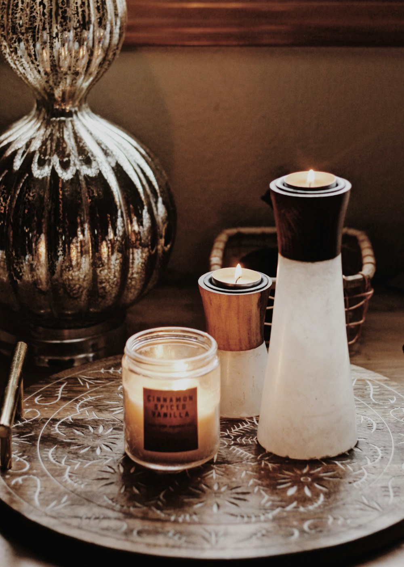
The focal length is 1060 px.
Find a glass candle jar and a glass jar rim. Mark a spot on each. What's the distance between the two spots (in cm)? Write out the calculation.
Glass candle jar: at (171, 398), depth ≈ 73.4 cm
Glass jar rim: at (170, 334), depth ≈ 80.7 cm
Difference in the image plane ≈ 4.1 cm
Depth difference = 80.7 - 73.4 = 7.3 cm
Straight-line distance = sqrt(difference in the image plane^2 + depth difference^2) = sqrt(4.1^2 + 7.3^2) = 8.4 cm
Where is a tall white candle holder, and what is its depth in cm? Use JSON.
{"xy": [308, 326], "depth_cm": 74.3}
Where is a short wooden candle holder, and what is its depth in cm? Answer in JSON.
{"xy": [238, 342], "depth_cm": 81.0}
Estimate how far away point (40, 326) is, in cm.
102.0
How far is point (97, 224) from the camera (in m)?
0.940
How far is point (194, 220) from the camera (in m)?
1.221
